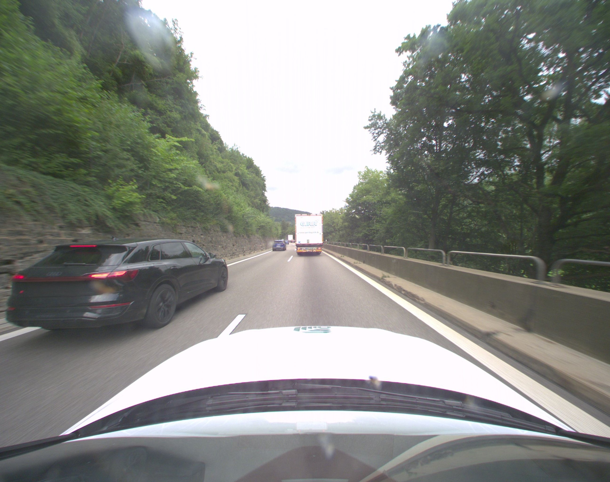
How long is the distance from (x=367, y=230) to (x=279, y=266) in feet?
63.7

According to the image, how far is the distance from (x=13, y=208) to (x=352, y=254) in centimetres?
1546

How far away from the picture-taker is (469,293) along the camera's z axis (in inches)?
186

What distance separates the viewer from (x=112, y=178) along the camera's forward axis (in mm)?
8645

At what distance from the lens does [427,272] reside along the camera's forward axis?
641 centimetres

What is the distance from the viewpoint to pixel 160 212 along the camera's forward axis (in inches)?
415

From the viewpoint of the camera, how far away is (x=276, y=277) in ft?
31.0

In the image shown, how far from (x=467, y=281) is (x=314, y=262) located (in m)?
11.4

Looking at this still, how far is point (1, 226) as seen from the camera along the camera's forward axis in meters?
4.79

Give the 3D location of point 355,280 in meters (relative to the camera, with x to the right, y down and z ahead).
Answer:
(1.75, 1.52, 8.63)

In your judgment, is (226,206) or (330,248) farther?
(330,248)

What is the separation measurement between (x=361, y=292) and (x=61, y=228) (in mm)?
8152

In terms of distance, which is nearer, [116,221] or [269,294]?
[269,294]

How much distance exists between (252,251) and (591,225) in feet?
89.5

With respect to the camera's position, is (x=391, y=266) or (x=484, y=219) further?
(x=484, y=219)

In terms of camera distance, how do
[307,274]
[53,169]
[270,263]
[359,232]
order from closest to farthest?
[53,169] → [307,274] → [270,263] → [359,232]

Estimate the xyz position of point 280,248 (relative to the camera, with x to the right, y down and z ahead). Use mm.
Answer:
(-4138, 1265, 32319)

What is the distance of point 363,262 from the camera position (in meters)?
13.5

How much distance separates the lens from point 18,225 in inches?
201

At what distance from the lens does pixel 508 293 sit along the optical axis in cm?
380

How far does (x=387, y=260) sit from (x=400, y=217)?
42.2 feet

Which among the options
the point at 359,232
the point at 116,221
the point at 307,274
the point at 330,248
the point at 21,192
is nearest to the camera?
the point at 21,192

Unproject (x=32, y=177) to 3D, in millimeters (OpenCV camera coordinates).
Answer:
(-6704, -1492, 5520)
